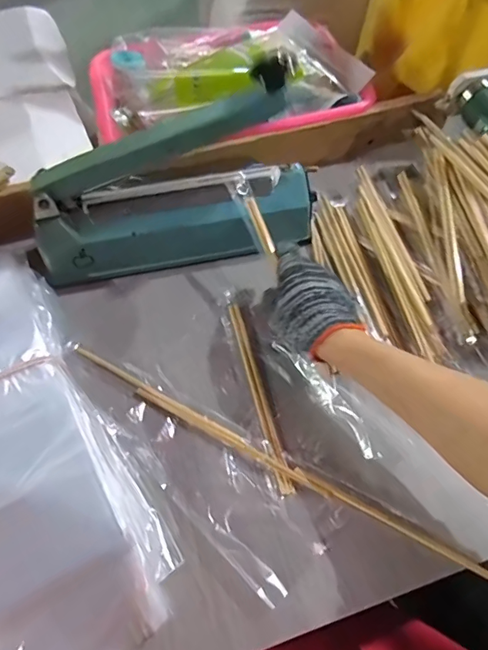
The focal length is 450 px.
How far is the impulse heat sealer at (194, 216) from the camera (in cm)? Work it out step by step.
Edge pixels: (34, 229), (308, 179)
Physical size ≈ 29.2 cm
Size in pixels = √((308 − 34)² + (229 − 179)²) = 279 px
Depth = focal length × physical size / size in pixels = 450 × 29.2 / 279 = 47.1 cm
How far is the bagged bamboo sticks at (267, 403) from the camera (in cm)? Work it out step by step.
Edge pixels: (250, 290), (291, 487)
Physical size ≈ 20.1 cm
Size in pixels = √((291 − 250)² + (487 − 290)²) = 201 px
Depth = focal length × physical size / size in pixels = 450 × 20.1 / 201 = 45.0 cm
